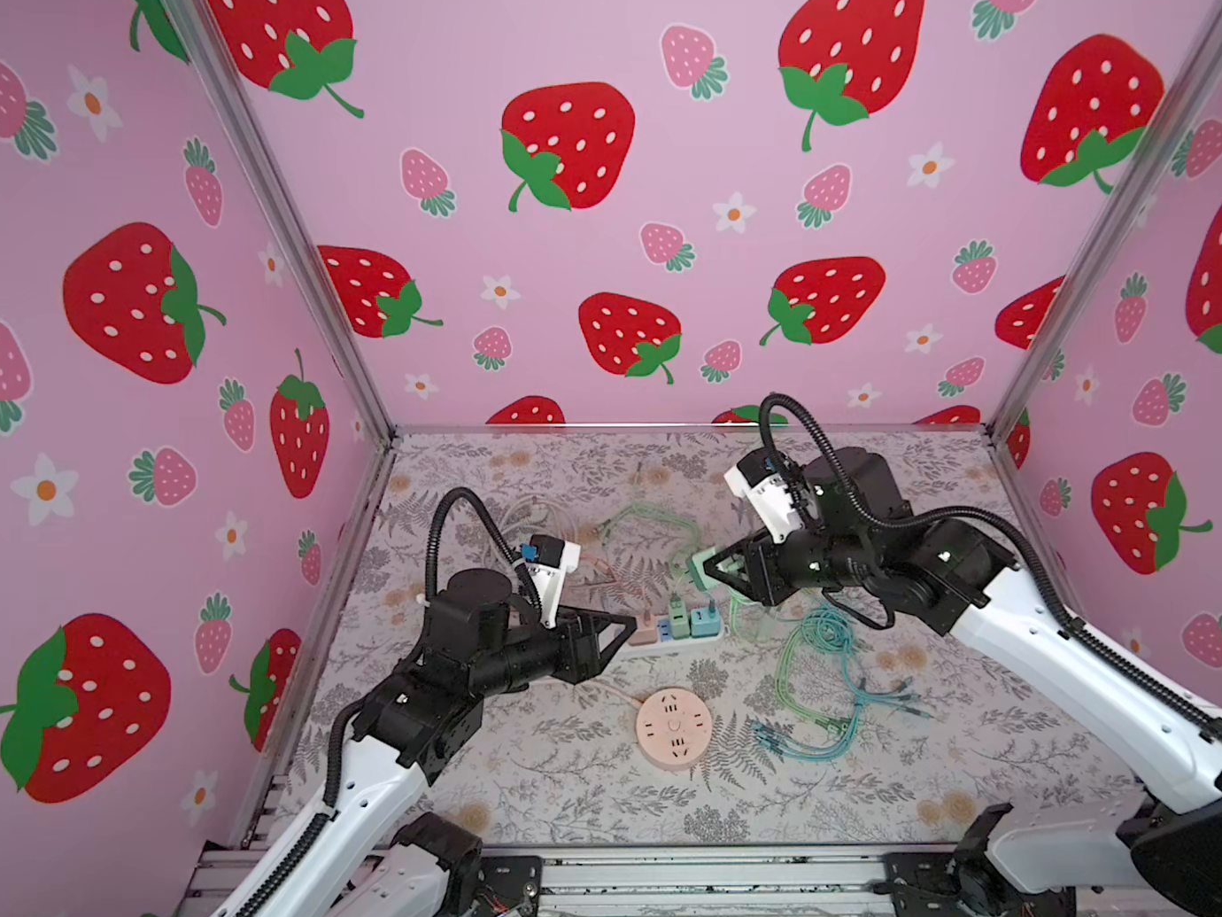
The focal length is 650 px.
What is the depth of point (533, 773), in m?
0.849
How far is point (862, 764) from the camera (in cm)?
85.2
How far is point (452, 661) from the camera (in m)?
0.562
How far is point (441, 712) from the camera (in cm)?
53.1
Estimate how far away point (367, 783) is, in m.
0.491
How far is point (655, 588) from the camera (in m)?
1.022
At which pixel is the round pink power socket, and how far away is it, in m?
(673, 726), 0.856 m
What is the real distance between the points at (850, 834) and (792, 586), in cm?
38.3
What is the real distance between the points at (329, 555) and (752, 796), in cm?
78.4
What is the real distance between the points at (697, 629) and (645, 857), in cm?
28.9
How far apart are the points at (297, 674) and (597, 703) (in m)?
0.469
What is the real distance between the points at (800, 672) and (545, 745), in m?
0.370
